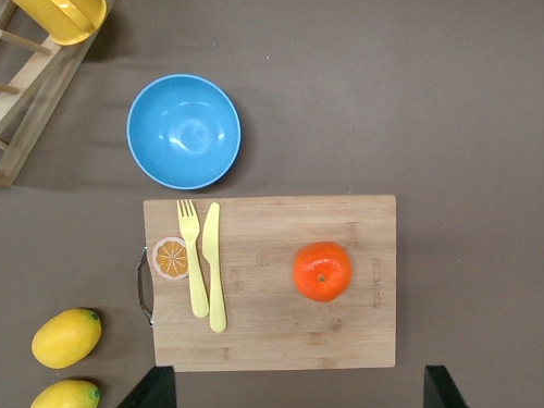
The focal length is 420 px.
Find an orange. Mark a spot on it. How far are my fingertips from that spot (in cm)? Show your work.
Where the fingertips would meet: at (301, 375), depth ≈ 16.4 cm
Orange: at (322, 271), depth ≈ 50.0 cm
Forward = object depth - fingertip depth = 50.0 - 16.4 = 33.6 cm
Right of the fingertips ≈ 0.4 cm
Down from the fingertips ≈ 0.4 cm
Distance = √(forward² + right² + down²) = √(33.6² + 0.4² + 0.4²) = 33.6 cm
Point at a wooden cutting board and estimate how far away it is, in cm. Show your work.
Pixel: (279, 330)
Edges: (154, 285), (395, 281)
Apparent size = √((395 - 154)² + (285 - 281)²) = 241 px
Real size ≈ 32.2 cm
Depth = focal length · real size / apparent size = 420 · 32.2 / 241 = 56.1 cm
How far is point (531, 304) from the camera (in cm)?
58.4
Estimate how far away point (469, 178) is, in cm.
56.2
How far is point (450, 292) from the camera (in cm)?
58.0
